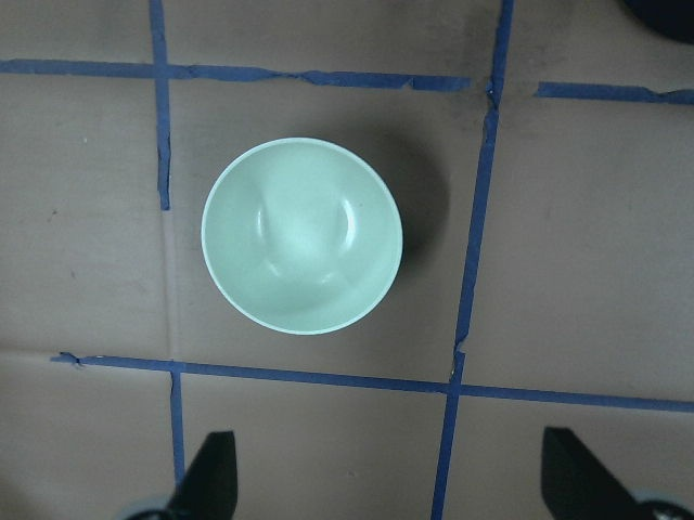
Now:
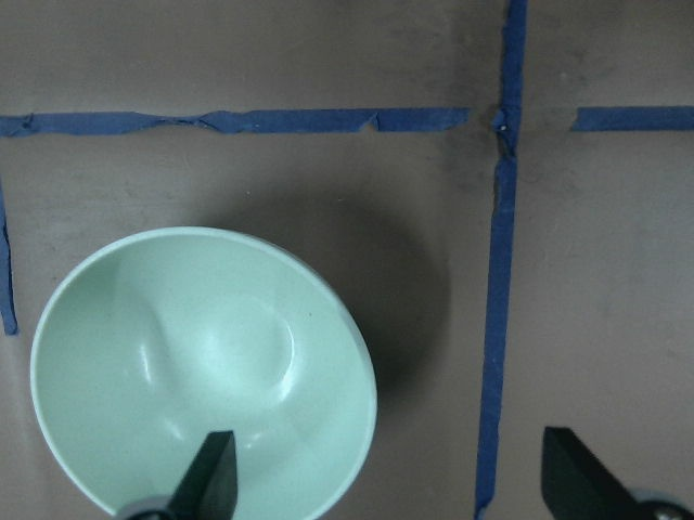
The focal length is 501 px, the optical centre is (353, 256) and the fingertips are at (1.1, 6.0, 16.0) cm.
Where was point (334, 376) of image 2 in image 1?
[374, 241]
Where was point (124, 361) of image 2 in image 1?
[247, 224]
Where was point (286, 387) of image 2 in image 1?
[342, 250]
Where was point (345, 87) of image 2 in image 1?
[395, 60]
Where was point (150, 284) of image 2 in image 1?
[265, 177]
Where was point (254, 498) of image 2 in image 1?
[320, 314]
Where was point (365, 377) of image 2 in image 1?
[396, 241]
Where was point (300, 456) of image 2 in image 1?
[348, 292]
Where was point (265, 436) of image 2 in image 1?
[327, 281]
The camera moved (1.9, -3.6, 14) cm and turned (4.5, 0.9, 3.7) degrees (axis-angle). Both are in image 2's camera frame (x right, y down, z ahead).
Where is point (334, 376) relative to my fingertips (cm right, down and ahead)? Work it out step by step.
In image 1: (374, 241)
Lens distortion: small
Corrected for the turn = (374, 241) rotated by (-4.5, -0.9, -3.7) degrees = (366, 279)
Shift in y = 279 - 376 = -97 px
Pixels from centre = 279 - 256 = 23 px
Depth = (focal length * move down - pixels from centre * move ahead) / shift = (501 * (-3.6) - 23 * 14) / (-97) = (-1803.6 - 322) / (-97) = -2125.6 / (-97) = 21.9 cm
Right of the camera = (x - centre x) * depth / focal length = (334 - 353) * 21.9 / 501 = -0.8 cm
Down from the camera = (y - centre y) * depth / focal length = (376 - 256) * 21.9 / 501 = 5.2 cm
From the fingertips = (right, down, depth) - fingertips = (-0.8, 5.2, 21.9) - (1.1, 6.0, 16.0) = (-1.9, -0.8, 5.9) cm
Between the fingers? no
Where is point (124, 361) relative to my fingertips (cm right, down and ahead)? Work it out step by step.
In image 1: (247, 224)
Lens distortion: small
Corrected for the turn = (247, 224) rotated by (-4.5, -0.9, -3.7) degrees = (238, 270)
Shift in x = 238 - 124 = 114 px
Pixels from centre = 238 - 353 = -115 px
Depth = (focal length * move right - pixels from centre * move ahead) / shift = (501 * 1.9 - (-115) * 14) / 114 = (951.9 - (-1610)) / 114 = 2561.9 / 114 = 22.5 cm
Right of the camera = (x - centre x) * depth / focal length = (124 - 353) * 22.5 / 501 = -10.3 cm
Down from the camera = (y - centre y) * depth / focal length = (361 - 256) * 22.5 / 501 = 4.7 cm
From the fingertips = (right, down, depth) - fingertips = (-10.3, 4.7, 22.5) - (1.1, 6.0, 16.0) = (-11.4, -1.3, 6.5) cm
Between the fingers? no
